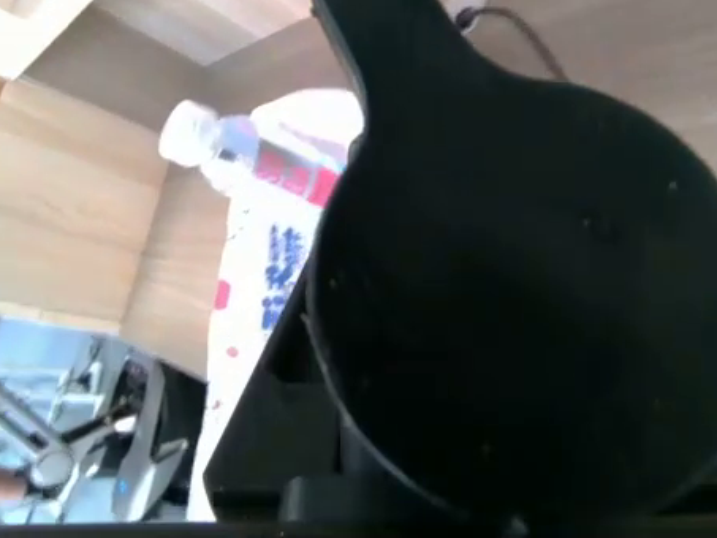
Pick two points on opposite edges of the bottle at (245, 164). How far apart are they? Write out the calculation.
Real size ≈ 4.4 cm
Opposite edges: (233, 192), (259, 134)
Size in pixels = √((259 − 233)² + (192 − 134)²) = 64 px
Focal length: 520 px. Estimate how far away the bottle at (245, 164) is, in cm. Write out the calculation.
Depth = focal length × real size / size in pixels = 520 × 4.4 / 64 = 35.8 cm
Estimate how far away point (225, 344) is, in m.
0.408
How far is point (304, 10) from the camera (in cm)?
66.0
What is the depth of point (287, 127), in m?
0.414
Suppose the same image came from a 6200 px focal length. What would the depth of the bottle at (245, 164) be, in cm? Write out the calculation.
Depth = focal length × real size / size in pixels = 6200 × 4.4 / 64 = 426.3 cm
